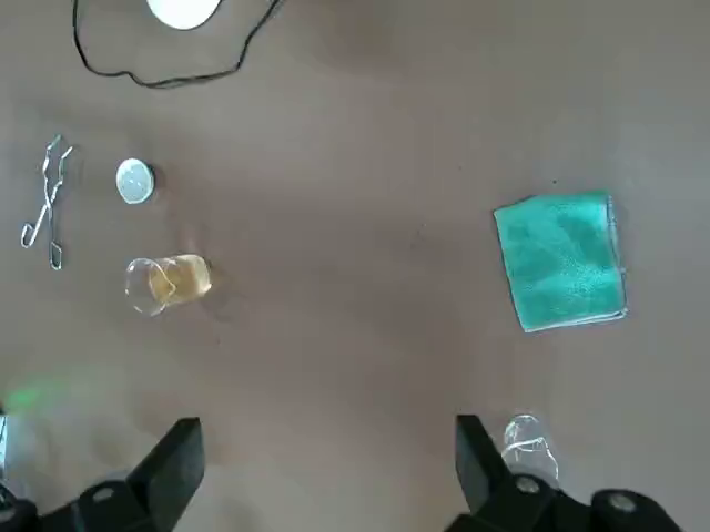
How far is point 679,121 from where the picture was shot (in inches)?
16.68

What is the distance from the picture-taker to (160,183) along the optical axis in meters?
0.667

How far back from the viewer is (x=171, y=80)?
2.079 ft

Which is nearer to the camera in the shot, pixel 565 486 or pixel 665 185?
pixel 665 185

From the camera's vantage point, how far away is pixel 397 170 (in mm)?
533

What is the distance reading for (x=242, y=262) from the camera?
2.079 feet

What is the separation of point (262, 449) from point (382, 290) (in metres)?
0.330

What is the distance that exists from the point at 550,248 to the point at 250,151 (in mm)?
412

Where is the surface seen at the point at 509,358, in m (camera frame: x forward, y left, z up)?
(0.516, -0.184, -0.109)

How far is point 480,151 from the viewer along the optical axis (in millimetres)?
495

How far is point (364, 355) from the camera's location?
1.917 feet

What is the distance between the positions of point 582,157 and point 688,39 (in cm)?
13.6

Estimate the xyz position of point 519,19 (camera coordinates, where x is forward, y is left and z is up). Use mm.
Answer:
(462, -177, 270)

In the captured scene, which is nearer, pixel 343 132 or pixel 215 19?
pixel 343 132

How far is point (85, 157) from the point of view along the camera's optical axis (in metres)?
0.715

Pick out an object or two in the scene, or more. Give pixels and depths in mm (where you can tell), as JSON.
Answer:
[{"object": "small beaker", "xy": [525, 439]}, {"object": "cloth", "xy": [563, 262], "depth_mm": 465}]

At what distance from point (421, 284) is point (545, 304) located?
0.478 ft
